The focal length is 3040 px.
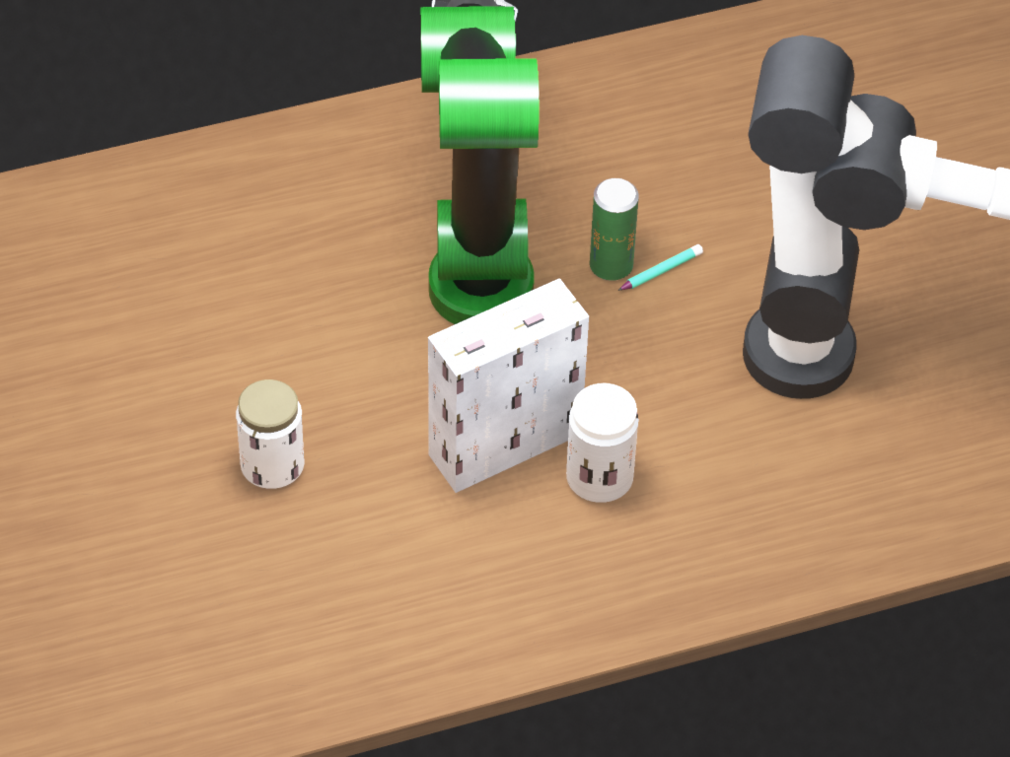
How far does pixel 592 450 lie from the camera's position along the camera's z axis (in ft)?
11.092

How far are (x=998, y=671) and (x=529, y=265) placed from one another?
1136mm

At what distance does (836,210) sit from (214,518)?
0.781m

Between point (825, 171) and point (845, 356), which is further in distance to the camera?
point (845, 356)

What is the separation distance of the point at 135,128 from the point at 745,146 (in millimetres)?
1480

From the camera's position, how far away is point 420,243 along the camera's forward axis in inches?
145.43

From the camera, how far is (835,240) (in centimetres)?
339.6

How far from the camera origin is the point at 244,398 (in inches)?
133.56

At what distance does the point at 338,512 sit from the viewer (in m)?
3.447

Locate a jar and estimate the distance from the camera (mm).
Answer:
(269, 434), 3383 mm

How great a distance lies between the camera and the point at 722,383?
3.570 m

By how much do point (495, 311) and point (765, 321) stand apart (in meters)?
0.332

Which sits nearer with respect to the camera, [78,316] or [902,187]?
[902,187]

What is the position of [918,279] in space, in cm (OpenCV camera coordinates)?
(50.0, -12.0, 367.3)

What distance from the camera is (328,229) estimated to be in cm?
370.6

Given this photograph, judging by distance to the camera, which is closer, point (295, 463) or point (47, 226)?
point (295, 463)

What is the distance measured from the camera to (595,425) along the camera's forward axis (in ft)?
11.031

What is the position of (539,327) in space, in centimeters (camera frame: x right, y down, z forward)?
(3.7, -5.6, 333.6)
